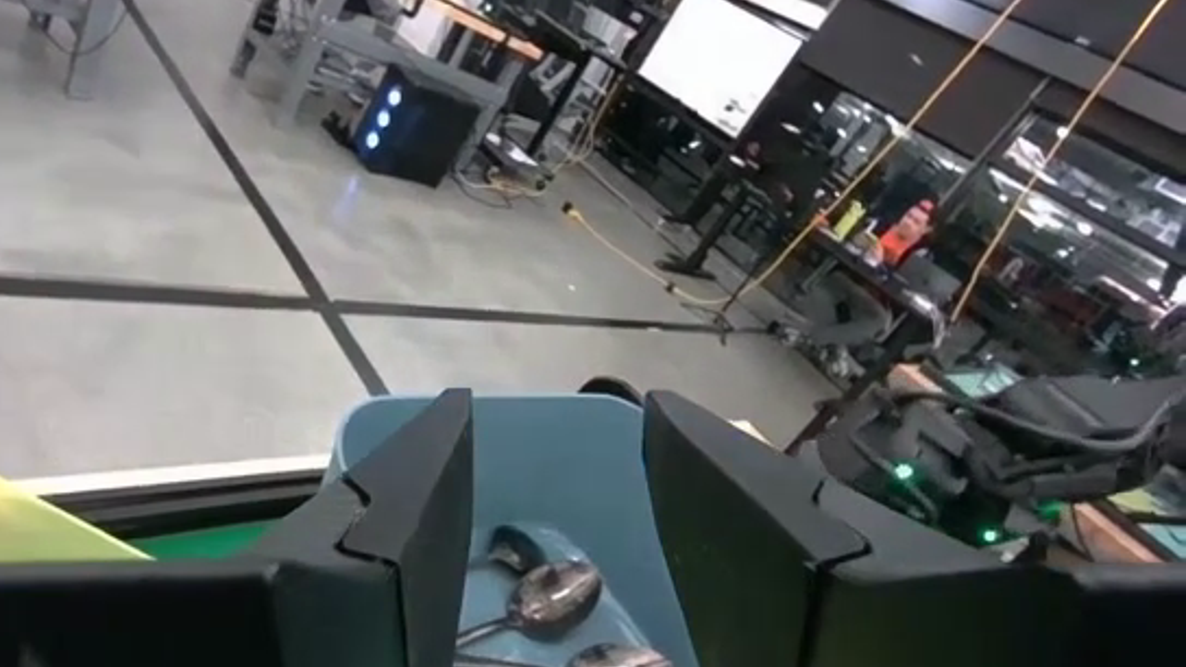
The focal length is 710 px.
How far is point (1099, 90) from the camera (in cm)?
372.4
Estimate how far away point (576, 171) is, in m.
5.34
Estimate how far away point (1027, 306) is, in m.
3.88
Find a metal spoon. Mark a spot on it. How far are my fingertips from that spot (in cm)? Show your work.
Where the fingertips would meet: at (561, 422), depth ≈ 11.0 cm
Metal spoon: at (554, 600), depth ≈ 43.0 cm
Forward = object depth − fingertip depth = 43.0 − 11.0 = 32.0 cm
Right of the fingertips ≈ 2.6 cm
Down from the fingertips ≈ 16.5 cm
Straight-line distance = √(forward² + right² + down²) = √(32.0² + 2.6² + 16.5²) = 36.1 cm
